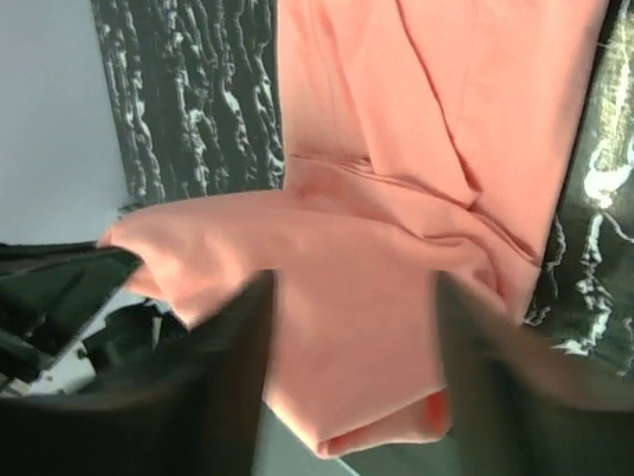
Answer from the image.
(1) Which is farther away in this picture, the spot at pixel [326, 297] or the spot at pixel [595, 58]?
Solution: spot at pixel [326, 297]
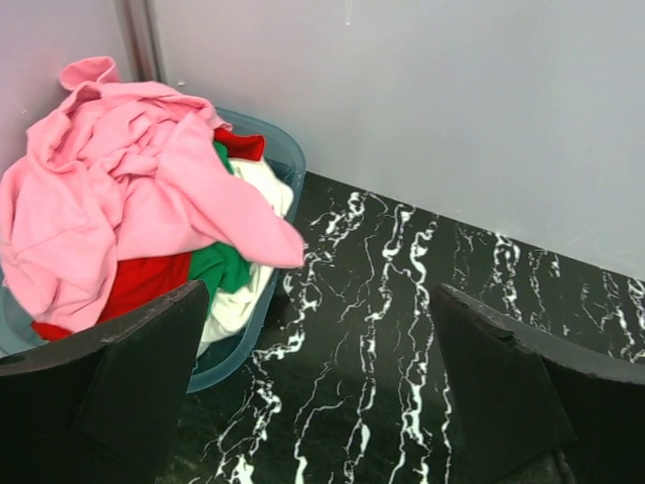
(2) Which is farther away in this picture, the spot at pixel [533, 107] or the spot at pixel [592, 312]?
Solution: spot at pixel [592, 312]
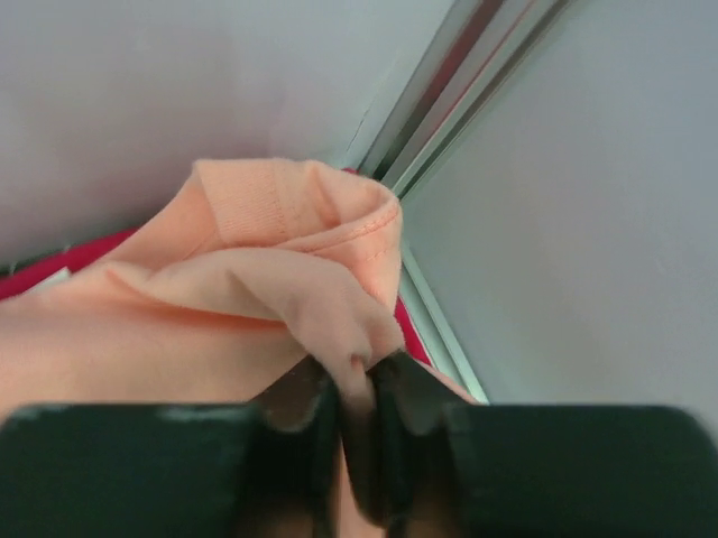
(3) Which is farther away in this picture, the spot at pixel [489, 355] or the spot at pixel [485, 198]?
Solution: spot at pixel [489, 355]
